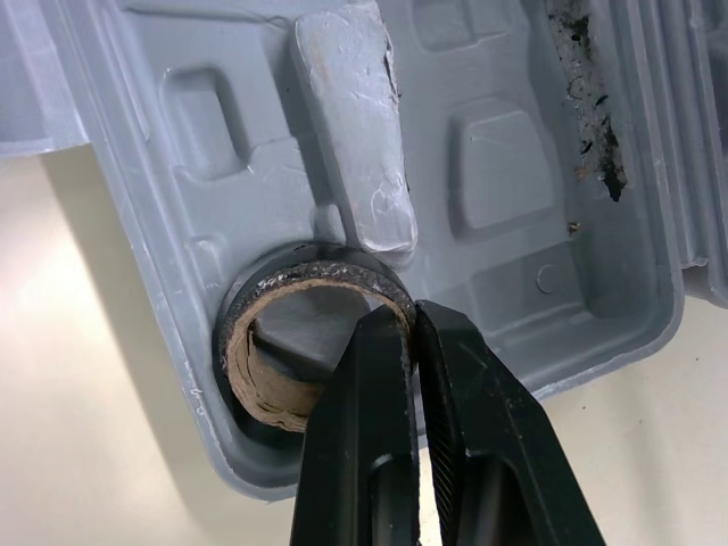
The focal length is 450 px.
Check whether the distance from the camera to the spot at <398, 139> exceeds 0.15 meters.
nope
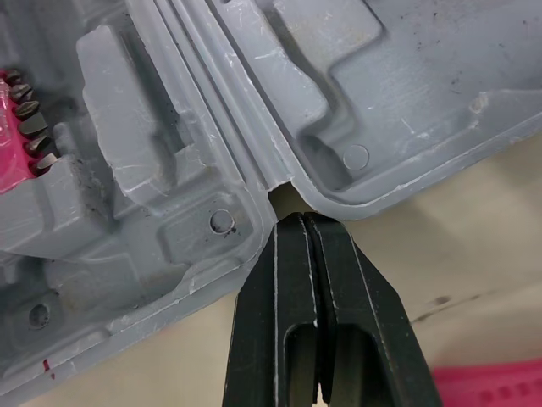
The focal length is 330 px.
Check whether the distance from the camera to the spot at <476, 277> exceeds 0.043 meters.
yep
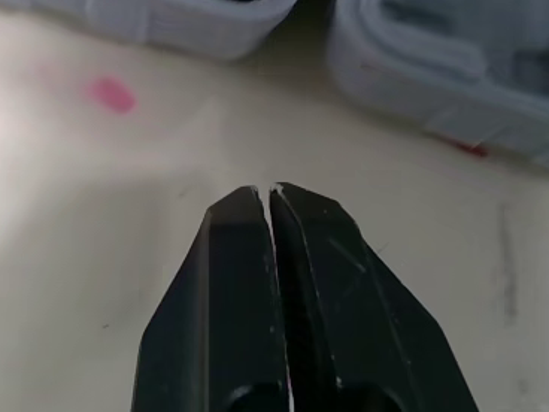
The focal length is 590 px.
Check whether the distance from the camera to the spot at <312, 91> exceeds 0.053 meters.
yep
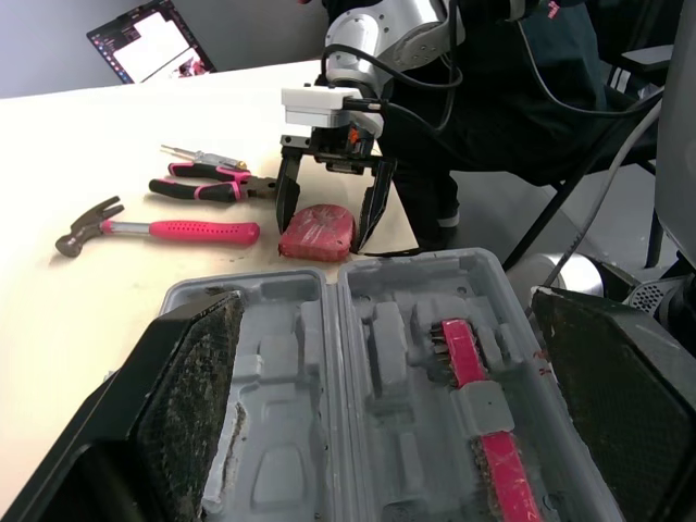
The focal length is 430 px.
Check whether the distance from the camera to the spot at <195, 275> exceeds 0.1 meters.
yep
